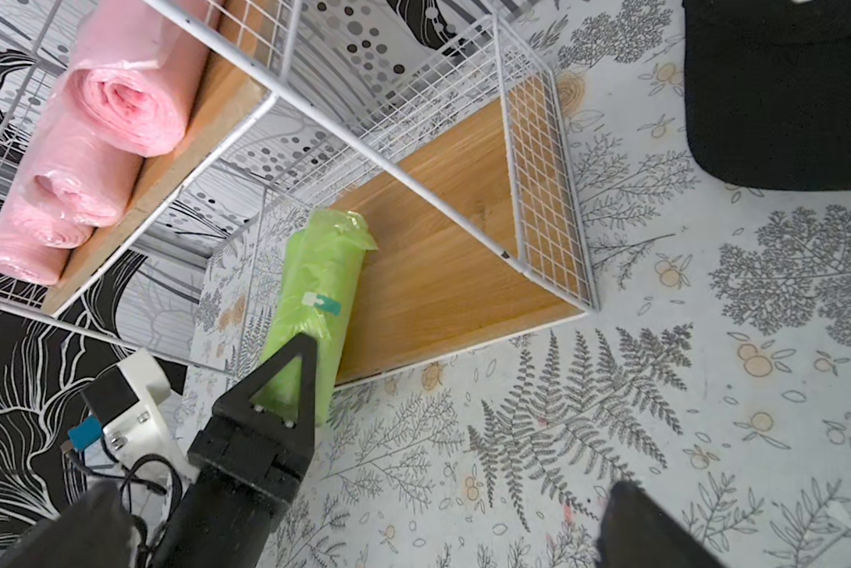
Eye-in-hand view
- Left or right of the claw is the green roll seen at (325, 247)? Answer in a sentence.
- Relative to the end effector, the green roll seen at (325, 247) falls on the left.
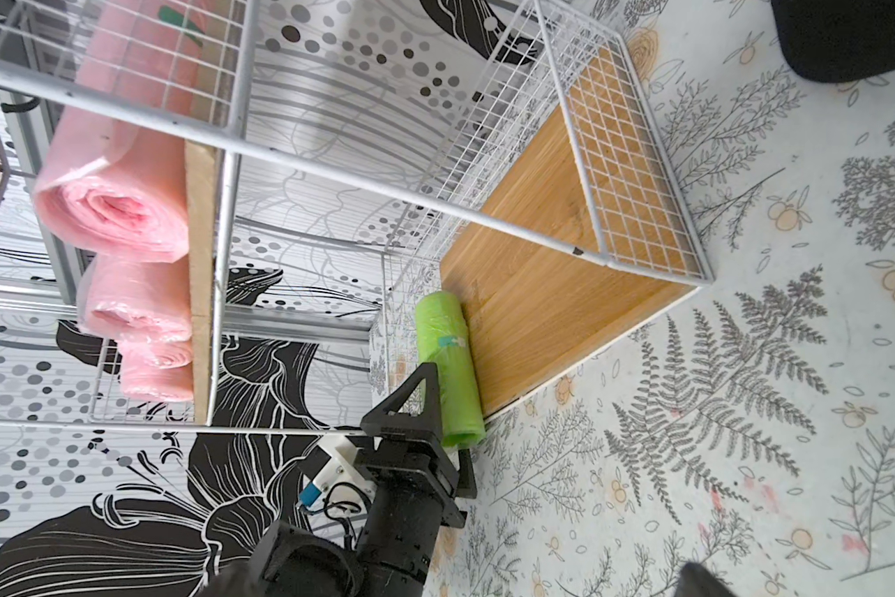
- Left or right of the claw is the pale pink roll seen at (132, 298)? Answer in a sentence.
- Relative to the end effector, the pale pink roll seen at (132, 298) falls on the left.
